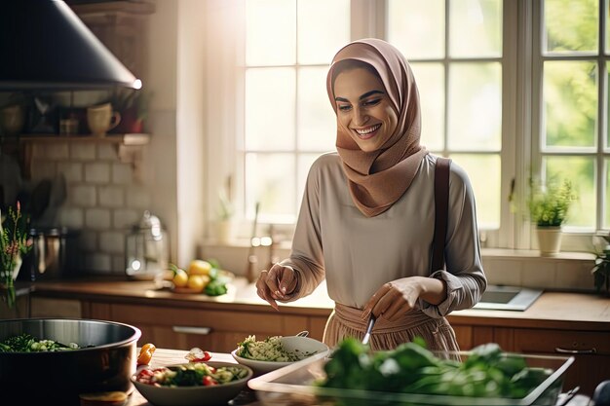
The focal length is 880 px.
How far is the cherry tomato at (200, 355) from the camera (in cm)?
244.5
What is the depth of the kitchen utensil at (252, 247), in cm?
422.7
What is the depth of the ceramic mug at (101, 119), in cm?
419.5
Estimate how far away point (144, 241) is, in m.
4.203
